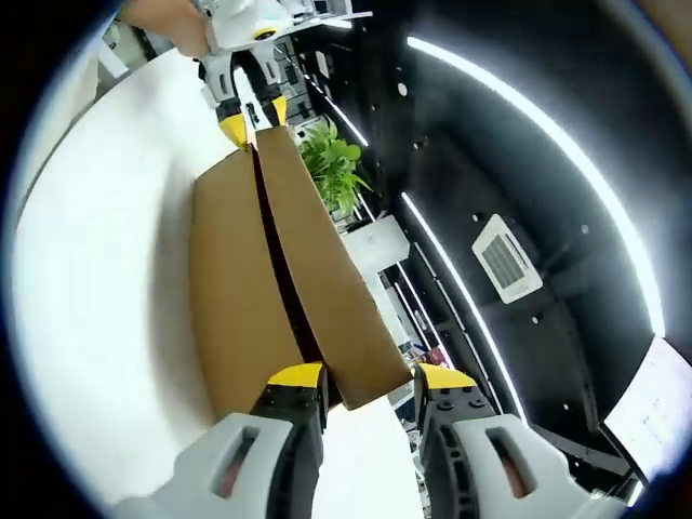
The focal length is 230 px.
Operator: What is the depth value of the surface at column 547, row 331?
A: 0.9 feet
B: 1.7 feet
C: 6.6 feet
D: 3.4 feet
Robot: C
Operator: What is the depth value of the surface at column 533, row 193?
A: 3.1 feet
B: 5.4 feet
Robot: B
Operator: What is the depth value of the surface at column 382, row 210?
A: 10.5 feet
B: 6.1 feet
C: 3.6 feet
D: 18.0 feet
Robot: D
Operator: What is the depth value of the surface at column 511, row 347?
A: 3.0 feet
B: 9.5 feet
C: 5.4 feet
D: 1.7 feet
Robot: B
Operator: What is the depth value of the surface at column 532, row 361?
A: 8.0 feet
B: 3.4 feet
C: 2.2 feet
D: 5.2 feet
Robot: A
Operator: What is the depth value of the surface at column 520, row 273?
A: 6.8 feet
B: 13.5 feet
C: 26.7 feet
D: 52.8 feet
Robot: A
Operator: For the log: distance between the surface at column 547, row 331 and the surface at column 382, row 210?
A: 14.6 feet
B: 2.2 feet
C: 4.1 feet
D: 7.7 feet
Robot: A
